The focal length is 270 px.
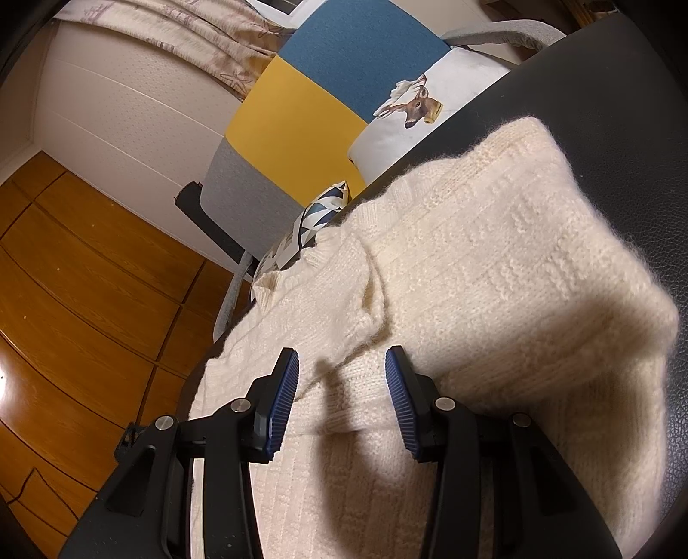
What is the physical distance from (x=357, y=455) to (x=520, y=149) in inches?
6.60

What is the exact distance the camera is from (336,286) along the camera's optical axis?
17.8 cm

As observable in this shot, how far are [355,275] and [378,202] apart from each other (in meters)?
0.079

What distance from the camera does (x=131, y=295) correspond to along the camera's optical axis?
45.16 inches

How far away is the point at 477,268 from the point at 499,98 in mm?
191

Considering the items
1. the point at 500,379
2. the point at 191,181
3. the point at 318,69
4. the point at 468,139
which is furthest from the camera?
the point at 191,181

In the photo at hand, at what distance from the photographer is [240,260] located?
4.140ft

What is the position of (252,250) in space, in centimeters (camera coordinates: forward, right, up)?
(113.9, -38.8, 17.6)

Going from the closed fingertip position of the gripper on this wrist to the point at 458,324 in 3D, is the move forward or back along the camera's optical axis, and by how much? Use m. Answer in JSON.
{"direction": "back", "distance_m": 0.028}

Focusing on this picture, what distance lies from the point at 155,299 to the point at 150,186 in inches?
26.50

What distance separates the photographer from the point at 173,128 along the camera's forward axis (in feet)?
3.081

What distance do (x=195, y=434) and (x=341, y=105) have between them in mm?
849

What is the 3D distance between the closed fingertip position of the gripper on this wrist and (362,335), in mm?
18

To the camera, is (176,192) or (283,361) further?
(176,192)

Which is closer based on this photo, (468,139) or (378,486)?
(378,486)

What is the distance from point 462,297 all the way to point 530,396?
0.053 meters

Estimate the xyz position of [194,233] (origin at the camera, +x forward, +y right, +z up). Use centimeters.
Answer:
(146.7, -91.0, 35.4)

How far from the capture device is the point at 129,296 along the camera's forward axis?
3.719 ft

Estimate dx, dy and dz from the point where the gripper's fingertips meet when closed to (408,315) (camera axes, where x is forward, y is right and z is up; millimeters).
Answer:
(1, 33, 24)

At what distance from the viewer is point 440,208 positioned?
5.56 inches

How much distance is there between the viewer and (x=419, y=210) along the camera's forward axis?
0.513 feet

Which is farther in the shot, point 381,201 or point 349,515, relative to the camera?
point 381,201

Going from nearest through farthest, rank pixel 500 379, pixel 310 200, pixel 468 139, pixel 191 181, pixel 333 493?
pixel 500 379, pixel 333 493, pixel 468 139, pixel 310 200, pixel 191 181

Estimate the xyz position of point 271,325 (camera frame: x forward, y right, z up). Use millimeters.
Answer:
(240, -63, -32)

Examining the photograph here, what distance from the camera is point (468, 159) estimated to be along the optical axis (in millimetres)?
130

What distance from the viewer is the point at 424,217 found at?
0.151 meters

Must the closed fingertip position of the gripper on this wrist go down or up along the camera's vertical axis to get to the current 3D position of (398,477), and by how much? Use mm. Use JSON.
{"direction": "down", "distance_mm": 38}
